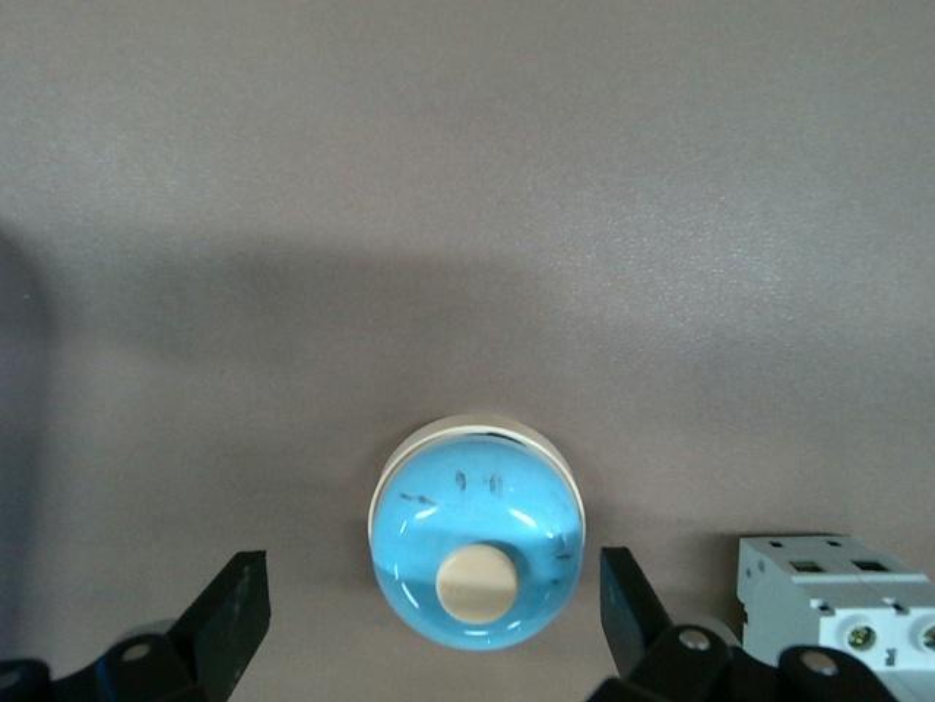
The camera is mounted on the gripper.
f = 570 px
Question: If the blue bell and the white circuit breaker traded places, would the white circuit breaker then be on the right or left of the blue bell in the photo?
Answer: left

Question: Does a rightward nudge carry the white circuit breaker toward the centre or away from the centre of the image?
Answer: away from the centre

